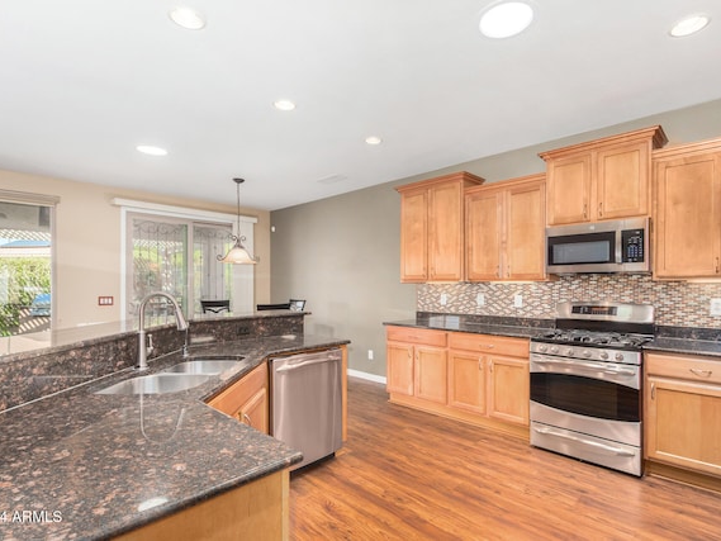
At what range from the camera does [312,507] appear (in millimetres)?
2226

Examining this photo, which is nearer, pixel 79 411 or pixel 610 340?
pixel 79 411

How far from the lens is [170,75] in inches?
96.5

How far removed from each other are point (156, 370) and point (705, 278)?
3451 mm

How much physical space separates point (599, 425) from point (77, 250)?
5.96 metres

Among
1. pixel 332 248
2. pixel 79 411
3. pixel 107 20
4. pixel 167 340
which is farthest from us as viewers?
pixel 332 248

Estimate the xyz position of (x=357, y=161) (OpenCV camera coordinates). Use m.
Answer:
(-0.02, -1.20, 4.16)

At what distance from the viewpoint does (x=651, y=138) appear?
8.72 feet

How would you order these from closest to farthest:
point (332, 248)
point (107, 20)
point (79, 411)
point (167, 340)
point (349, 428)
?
point (79, 411) → point (107, 20) → point (167, 340) → point (349, 428) → point (332, 248)

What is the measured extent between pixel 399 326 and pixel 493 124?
7.05 feet

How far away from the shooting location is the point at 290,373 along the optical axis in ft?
8.17

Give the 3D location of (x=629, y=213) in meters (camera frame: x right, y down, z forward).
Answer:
(2.04, -0.43, 2.77)

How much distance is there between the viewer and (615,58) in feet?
7.14

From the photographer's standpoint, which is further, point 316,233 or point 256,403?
point 316,233

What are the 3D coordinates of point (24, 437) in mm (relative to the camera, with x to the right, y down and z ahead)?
(-914, 457, 1078)

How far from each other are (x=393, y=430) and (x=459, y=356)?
0.90 m

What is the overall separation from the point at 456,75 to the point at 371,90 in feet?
1.88

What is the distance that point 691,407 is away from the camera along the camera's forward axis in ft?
7.63

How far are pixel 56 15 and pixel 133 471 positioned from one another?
2.23 m

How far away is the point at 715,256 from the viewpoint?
2435 millimetres

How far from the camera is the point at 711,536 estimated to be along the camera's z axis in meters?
1.88

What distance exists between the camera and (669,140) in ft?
9.42

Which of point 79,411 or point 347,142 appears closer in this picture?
point 79,411
